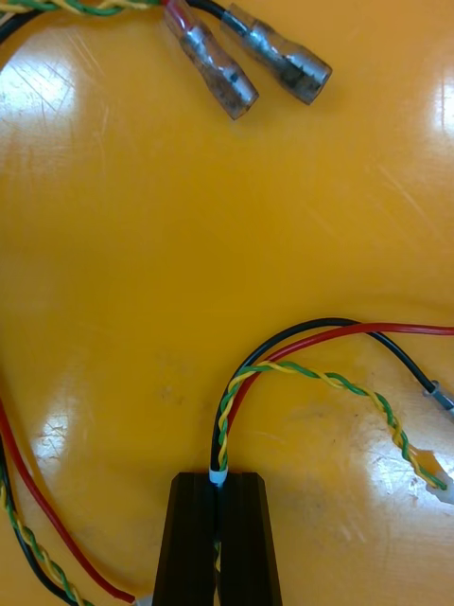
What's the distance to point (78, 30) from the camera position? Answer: Approximately 7.3 centimetres.
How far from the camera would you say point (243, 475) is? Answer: About 9.7 centimetres from the camera.
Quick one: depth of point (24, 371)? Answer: I'd estimate 9.3 centimetres.
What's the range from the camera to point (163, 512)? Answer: Maybe 10.3 centimetres.
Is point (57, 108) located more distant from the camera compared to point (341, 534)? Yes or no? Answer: No.
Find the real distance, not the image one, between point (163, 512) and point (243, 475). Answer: My estimate is 2.6 centimetres.
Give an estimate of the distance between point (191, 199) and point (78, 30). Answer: Just about 3.9 centimetres.
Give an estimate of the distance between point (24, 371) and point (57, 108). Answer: About 6.2 centimetres.
